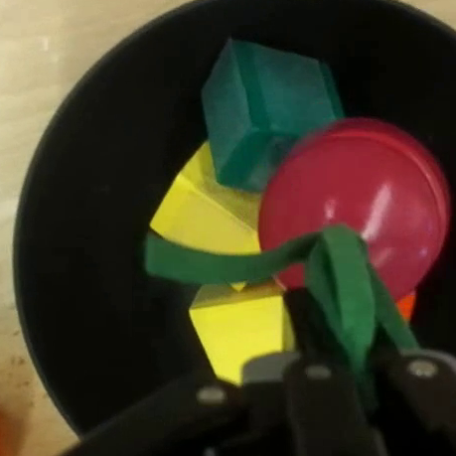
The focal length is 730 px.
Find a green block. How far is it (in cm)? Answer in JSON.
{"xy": [271, 110], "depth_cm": 22.4}
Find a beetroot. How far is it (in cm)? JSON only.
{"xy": [363, 190], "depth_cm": 21.0}
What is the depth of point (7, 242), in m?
0.319
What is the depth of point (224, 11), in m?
0.219
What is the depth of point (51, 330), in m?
0.249
